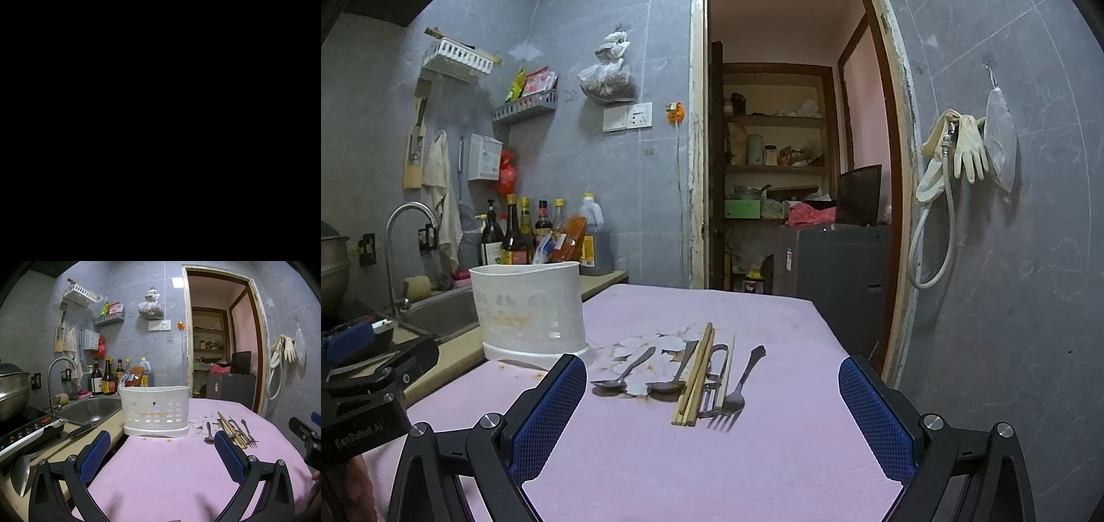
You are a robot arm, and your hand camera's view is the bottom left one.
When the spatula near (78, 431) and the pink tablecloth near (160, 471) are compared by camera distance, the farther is the spatula.
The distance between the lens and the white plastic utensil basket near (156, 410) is 30 centimeters.
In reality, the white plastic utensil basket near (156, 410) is 18 centimeters wide.
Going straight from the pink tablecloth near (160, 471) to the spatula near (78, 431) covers 24 centimeters.
